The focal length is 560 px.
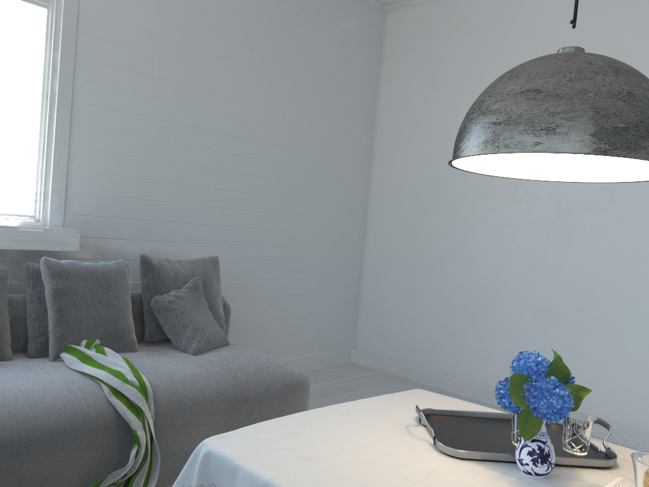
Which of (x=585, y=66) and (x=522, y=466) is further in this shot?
(x=522, y=466)

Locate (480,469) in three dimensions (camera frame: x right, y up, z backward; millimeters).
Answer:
(453, -628, -1636)

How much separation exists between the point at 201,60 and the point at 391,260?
8.49ft

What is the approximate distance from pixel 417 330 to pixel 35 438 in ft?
12.1

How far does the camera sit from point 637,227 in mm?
4079

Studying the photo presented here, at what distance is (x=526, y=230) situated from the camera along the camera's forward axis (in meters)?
4.65

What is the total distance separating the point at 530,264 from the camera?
182 inches

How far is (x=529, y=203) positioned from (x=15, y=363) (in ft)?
12.6

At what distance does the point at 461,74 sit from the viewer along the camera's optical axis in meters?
5.12

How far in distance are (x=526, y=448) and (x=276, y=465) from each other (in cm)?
72

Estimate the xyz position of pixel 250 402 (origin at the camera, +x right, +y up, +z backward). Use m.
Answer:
(-0.42, -0.84, -3.16)

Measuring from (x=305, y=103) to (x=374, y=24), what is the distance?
1314 millimetres

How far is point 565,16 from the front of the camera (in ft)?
14.7

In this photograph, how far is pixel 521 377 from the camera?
62.6 inches

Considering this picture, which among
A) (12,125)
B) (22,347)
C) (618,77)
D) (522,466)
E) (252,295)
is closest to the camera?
(618,77)

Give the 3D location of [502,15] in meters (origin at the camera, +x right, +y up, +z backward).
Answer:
(1.54, 2.06, -4.86)

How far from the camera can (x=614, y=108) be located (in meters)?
1.28

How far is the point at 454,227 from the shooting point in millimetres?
5125

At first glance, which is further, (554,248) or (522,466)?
(554,248)

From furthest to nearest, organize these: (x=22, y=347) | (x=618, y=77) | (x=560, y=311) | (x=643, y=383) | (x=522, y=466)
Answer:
(x=560, y=311)
(x=643, y=383)
(x=22, y=347)
(x=522, y=466)
(x=618, y=77)

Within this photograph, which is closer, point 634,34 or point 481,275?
point 634,34

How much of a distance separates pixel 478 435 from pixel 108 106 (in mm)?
3210

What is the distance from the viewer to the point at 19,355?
3.14m
